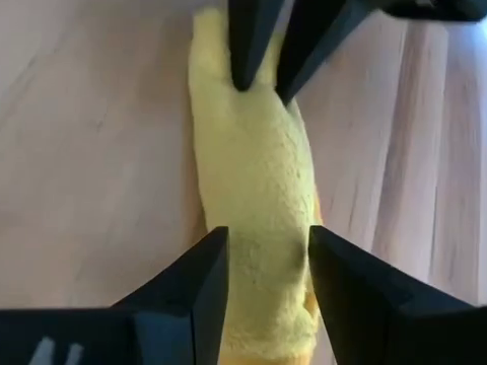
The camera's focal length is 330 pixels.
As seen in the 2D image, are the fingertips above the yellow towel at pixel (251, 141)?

no

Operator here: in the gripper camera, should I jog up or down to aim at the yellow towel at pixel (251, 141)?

up

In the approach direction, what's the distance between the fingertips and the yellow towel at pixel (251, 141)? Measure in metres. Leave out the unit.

0.028

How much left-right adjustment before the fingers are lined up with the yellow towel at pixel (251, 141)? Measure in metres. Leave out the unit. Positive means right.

-0.005

